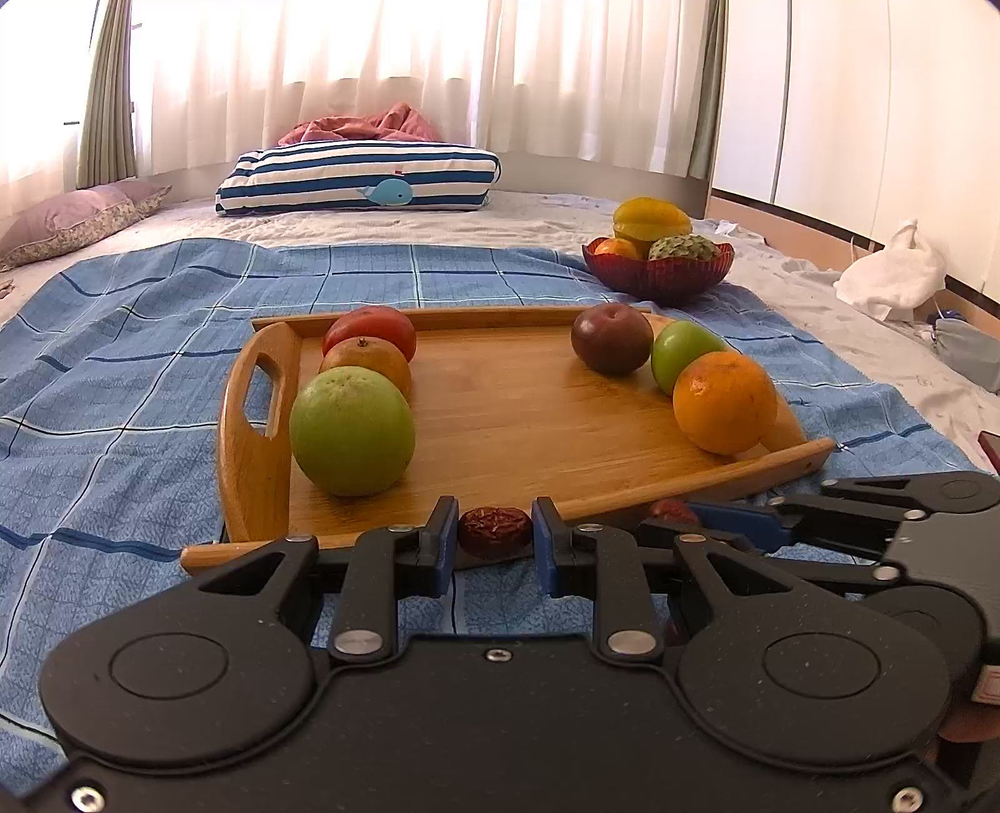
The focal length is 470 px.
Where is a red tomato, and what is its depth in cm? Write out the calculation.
Location: (373, 320)
Edge pixels: (328, 330), (415, 334)
Apparent span = sqrt((415 - 328)^2 + (334 - 330)^2) = 87 px
Actual span ≈ 6.0 cm
Distance = focal length * actual span / apparent span = 470 * 6.0 / 87 = 32.4 cm
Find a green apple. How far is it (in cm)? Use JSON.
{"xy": [352, 433], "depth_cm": 19.4}
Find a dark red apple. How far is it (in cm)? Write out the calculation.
Location: (612, 337)
Edge pixels: (612, 302), (612, 375)
Apparent span = 375 - 302 = 73 px
Actual span ≈ 5.7 cm
Distance = focal length * actual span / apparent span = 470 * 5.7 / 73 = 36.7 cm
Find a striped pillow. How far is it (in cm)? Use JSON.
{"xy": [310, 176], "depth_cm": 96.6}
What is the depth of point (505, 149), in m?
1.52
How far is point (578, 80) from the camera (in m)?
1.43
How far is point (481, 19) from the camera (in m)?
1.24
